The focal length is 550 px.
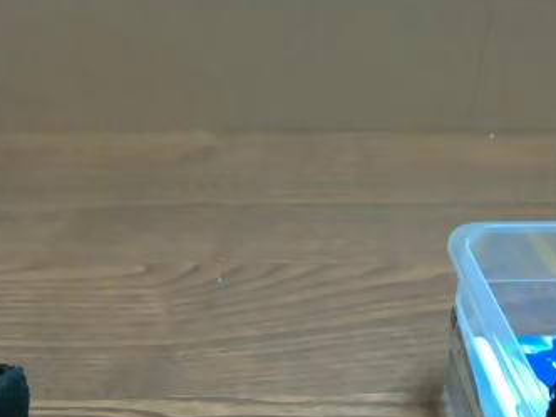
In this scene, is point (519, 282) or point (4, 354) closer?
point (519, 282)

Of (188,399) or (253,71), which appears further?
(253,71)

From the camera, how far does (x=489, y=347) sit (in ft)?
0.69

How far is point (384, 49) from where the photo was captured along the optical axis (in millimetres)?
574

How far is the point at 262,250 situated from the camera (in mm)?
419

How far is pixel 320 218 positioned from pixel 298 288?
0.310ft

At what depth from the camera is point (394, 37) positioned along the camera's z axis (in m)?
0.57

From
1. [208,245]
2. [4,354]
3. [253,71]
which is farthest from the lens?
[253,71]

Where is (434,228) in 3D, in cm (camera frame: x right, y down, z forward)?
(12.9, 1.6, 44.6)

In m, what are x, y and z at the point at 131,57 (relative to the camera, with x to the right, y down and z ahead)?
(-0.155, -0.159, 0.576)

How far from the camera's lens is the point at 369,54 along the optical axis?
576 millimetres

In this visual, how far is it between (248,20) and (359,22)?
114mm

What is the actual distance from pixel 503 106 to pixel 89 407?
524 mm

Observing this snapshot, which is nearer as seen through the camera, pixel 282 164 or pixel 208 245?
pixel 208 245

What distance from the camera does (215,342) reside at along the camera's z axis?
334mm

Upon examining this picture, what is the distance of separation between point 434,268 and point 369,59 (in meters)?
0.27

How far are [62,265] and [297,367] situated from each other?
0.20 m

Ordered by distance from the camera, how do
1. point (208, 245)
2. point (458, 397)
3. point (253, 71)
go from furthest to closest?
1. point (253, 71)
2. point (208, 245)
3. point (458, 397)

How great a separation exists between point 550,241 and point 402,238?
0.17 m

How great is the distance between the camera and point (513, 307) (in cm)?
29.2

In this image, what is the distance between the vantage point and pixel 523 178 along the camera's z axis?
523 millimetres

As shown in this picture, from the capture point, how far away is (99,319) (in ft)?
1.15

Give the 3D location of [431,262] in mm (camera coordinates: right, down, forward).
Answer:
(115, 40, 407)
